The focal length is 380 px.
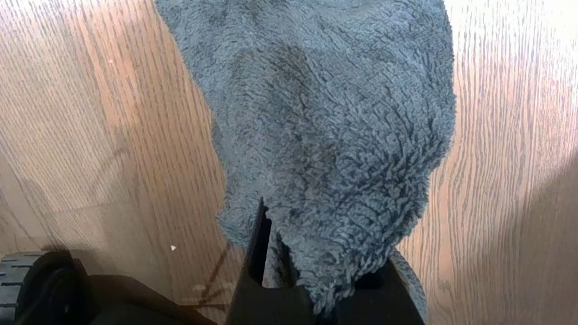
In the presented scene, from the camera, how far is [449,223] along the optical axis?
1.685 ft

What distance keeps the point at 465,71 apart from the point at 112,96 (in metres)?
0.403

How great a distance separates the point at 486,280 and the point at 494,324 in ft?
0.293

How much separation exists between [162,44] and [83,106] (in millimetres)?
121

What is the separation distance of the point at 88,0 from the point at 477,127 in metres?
0.457

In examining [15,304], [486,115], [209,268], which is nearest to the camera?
[15,304]

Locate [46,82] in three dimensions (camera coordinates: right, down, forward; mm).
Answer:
(-277, -91, 425)

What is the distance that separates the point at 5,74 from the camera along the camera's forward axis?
42.1 cm

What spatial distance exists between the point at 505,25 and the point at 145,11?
385 millimetres

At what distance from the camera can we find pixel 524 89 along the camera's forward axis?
452 mm

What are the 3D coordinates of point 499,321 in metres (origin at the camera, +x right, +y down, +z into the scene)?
(0.320, 0.241, 0.581)

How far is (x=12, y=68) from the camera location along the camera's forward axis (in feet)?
1.374

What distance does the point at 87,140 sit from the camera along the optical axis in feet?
1.483

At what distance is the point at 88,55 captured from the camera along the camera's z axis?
0.417 meters

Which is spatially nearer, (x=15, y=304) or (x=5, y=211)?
(x=15, y=304)

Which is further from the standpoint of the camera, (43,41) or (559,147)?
(559,147)

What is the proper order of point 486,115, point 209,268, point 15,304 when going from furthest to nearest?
point 209,268, point 486,115, point 15,304

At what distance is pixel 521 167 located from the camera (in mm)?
488

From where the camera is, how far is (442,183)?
0.492m

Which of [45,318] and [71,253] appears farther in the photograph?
[71,253]

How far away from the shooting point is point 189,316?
55.4cm

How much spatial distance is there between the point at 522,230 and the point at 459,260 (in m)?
0.091

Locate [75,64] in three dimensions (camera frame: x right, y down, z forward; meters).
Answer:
(-0.239, -0.109, 0.420)
